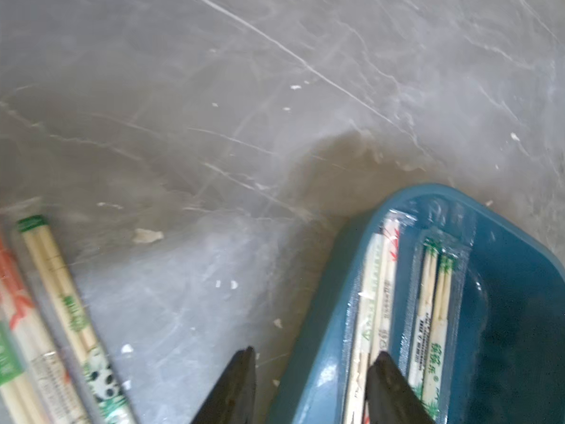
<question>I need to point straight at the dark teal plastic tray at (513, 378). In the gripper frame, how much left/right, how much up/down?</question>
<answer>right 14.1 cm and down 11.4 cm</answer>
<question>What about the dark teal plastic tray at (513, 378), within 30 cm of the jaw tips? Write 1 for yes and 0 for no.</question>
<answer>1</answer>
